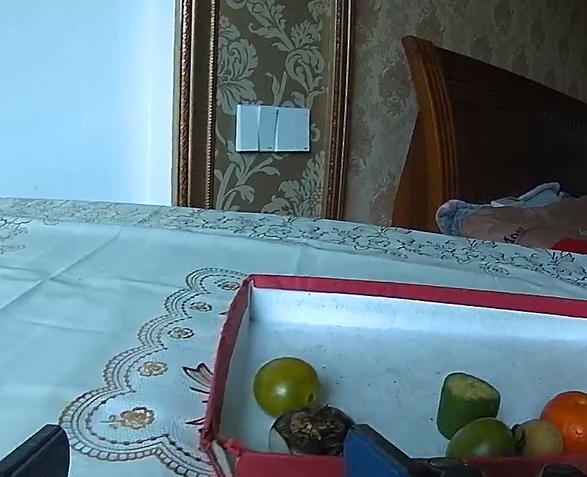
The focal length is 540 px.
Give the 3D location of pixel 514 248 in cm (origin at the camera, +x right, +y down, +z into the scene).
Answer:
(30.4, 0.7, 69.5)

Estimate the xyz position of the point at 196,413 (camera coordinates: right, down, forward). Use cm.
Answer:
(-5.0, 9.2, 27.0)

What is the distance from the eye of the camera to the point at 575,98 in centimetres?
205.5

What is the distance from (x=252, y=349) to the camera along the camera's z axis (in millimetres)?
344

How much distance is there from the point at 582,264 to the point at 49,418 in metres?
0.669

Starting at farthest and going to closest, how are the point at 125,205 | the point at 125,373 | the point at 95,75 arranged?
the point at 95,75 → the point at 125,205 → the point at 125,373

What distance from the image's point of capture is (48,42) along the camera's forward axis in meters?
0.804

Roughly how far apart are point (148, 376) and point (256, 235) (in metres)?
0.340

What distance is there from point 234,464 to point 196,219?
1.648 ft

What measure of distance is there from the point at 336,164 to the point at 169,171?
1.314ft

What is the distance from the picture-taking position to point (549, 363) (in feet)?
1.180

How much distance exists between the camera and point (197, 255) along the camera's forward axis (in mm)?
528

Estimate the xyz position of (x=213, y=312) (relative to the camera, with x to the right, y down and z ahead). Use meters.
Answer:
(-0.060, 0.055, 0.401)

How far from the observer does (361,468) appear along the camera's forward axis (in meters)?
0.128

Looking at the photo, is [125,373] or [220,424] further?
[125,373]

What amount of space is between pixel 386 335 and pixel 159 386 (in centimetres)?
16.9

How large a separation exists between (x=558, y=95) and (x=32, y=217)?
1884mm

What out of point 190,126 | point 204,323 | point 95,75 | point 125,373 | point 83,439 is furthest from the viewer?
point 190,126

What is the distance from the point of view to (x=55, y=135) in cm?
85.1

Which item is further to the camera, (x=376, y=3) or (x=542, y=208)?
(x=542, y=208)

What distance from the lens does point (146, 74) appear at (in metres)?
0.901

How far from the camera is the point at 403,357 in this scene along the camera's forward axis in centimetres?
35.3

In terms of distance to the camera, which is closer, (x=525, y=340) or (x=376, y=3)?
(x=525, y=340)
